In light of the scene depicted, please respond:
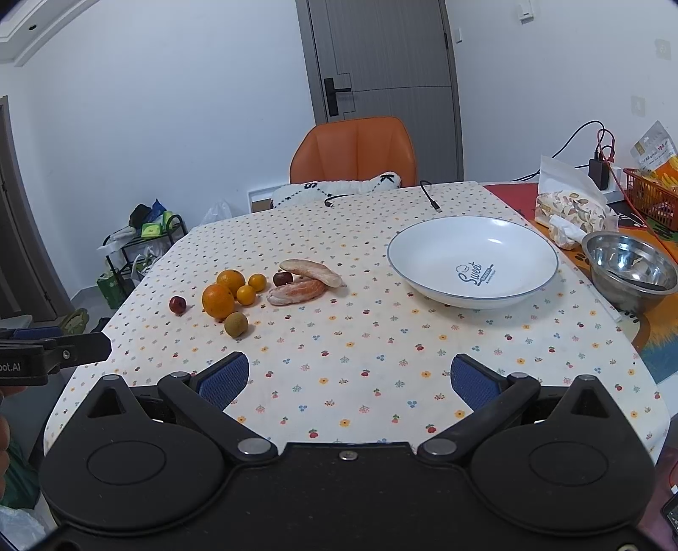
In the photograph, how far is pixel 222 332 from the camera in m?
0.346

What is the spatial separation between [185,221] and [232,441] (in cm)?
218.8

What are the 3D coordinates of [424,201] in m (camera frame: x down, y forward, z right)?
(-0.158, 0.618, 0.154)

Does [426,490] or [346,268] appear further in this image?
[346,268]

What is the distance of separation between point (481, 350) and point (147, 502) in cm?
28.1

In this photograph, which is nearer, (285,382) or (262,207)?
(285,382)

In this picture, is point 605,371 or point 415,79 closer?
point 605,371

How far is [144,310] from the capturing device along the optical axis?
1.349 ft

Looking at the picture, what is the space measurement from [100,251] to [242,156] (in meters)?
1.210

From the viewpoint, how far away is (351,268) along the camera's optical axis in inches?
16.87

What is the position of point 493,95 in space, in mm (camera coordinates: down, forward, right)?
(-899, 1236, 703)

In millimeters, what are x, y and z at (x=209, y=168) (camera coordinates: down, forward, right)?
(-697, 1765, -868)

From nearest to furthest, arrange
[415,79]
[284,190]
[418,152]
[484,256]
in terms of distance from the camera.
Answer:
[484,256]
[284,190]
[415,79]
[418,152]

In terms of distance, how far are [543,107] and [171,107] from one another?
6.519ft

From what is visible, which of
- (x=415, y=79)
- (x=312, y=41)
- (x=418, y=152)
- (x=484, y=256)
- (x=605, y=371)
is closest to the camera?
(x=605, y=371)

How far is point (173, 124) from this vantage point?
1591 mm

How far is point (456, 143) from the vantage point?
1785 millimetres

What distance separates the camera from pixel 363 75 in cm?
155.0

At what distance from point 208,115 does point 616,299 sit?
80.08 inches

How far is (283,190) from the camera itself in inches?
43.59

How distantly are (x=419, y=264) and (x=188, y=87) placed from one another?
1.911 metres

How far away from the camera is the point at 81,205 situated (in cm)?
174.2

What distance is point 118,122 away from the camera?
4.943 feet
